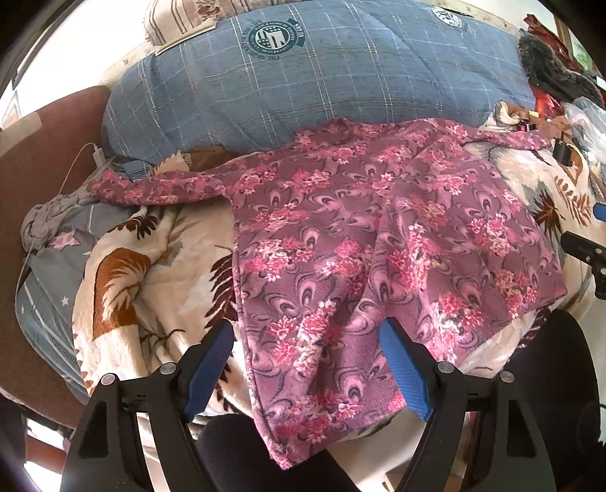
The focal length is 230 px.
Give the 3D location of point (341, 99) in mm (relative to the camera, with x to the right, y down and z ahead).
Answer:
(91, -364, 469)

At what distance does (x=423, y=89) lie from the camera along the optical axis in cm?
45.1

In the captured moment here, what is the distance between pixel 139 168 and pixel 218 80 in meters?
0.299

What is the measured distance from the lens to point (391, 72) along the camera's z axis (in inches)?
17.36

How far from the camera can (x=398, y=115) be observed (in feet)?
1.587

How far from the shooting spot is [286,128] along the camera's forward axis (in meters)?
0.483

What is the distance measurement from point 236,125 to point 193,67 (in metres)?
0.233

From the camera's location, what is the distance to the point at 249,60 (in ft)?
1.395

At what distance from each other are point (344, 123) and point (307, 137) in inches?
3.92

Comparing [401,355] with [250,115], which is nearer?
[401,355]

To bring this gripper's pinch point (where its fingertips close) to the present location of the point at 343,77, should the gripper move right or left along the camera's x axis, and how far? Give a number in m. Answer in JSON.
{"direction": "right", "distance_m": 0.098}

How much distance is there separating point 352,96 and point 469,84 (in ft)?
1.316

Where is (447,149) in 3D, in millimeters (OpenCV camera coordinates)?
(297, -211, 382)

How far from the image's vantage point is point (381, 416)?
131 mm

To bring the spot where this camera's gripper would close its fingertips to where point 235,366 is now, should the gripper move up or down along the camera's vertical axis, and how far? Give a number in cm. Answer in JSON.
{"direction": "down", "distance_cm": 7.0}

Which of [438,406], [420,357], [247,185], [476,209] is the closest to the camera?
[438,406]

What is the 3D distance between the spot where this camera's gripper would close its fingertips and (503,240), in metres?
0.264

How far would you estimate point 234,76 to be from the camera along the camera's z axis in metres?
0.434

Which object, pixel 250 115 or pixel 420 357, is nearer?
pixel 420 357

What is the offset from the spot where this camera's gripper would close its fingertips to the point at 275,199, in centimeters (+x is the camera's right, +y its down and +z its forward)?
(-4.0, -11.3, 21.0)

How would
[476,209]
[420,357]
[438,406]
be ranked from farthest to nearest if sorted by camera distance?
[476,209], [420,357], [438,406]

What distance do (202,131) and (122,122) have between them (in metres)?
0.277

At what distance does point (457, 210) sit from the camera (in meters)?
0.258

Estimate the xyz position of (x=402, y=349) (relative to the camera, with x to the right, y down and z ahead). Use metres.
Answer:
(0.041, 0.040, 0.083)

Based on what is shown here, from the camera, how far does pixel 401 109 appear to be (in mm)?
478

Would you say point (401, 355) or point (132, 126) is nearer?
point (401, 355)

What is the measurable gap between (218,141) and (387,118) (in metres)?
0.414
